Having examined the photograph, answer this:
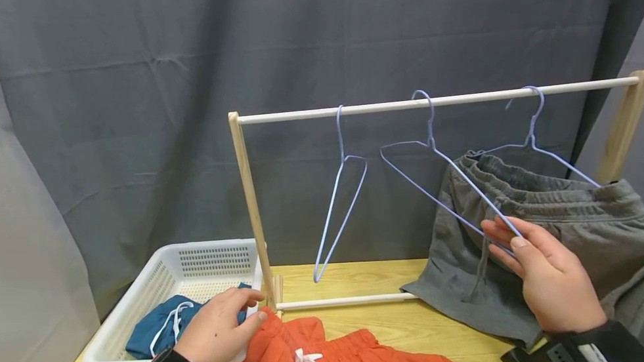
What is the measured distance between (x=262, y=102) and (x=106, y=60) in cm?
30.3

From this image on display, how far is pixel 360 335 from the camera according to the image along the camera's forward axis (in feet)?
1.873

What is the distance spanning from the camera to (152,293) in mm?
651

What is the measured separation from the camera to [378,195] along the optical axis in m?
0.761

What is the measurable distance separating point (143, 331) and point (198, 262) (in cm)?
23.0

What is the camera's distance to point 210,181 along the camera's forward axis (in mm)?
722

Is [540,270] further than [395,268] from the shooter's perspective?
No

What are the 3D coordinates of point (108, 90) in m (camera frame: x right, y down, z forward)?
(-0.412, -0.196, 0.586)

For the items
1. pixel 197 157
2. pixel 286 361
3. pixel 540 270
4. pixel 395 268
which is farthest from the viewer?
pixel 395 268

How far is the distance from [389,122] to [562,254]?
16.61 inches

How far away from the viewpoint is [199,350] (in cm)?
36.4

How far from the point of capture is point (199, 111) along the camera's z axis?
0.658 m

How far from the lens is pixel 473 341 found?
0.586 m

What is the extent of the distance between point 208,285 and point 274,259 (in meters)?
0.184

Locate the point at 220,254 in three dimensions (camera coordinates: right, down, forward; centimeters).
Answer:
(-24.9, 20.2, 76.4)

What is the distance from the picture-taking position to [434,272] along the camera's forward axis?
0.738 m

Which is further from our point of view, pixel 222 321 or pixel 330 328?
pixel 330 328

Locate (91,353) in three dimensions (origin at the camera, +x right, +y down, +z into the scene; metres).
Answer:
(-0.374, 0.312, 0.479)

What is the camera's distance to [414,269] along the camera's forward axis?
78.0 centimetres

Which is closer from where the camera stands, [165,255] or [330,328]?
[330,328]

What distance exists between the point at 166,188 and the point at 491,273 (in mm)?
727

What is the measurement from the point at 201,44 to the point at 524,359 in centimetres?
71.1

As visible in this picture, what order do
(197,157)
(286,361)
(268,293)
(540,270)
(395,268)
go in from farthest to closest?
(395,268), (197,157), (268,293), (286,361), (540,270)
